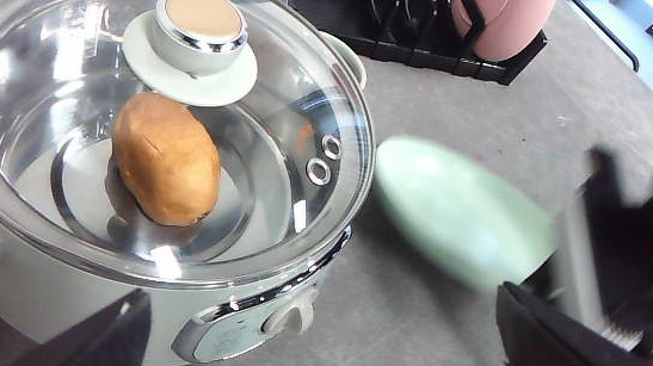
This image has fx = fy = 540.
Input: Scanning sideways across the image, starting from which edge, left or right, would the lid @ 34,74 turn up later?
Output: right
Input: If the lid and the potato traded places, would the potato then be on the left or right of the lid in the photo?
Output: left
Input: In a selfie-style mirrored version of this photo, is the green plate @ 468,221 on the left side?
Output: yes
